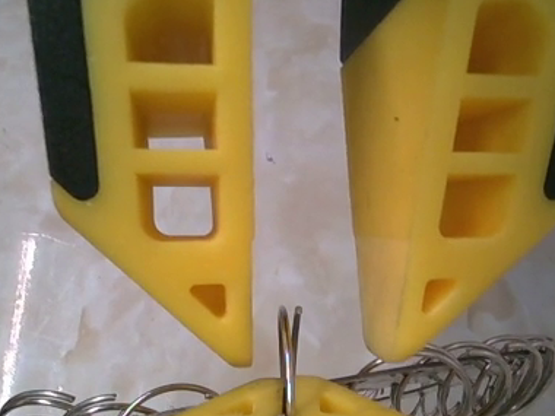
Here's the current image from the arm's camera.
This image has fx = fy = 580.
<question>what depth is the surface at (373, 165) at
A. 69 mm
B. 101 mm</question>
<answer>B. 101 mm</answer>
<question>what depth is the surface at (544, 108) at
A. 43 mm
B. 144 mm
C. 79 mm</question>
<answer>C. 79 mm</answer>
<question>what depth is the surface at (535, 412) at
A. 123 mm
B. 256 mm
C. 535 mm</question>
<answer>B. 256 mm</answer>
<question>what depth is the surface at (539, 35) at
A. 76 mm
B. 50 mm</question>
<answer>A. 76 mm</answer>
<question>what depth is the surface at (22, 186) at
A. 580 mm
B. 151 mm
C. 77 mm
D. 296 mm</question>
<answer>D. 296 mm</answer>
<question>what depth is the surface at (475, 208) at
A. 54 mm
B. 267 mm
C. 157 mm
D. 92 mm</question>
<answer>D. 92 mm</answer>
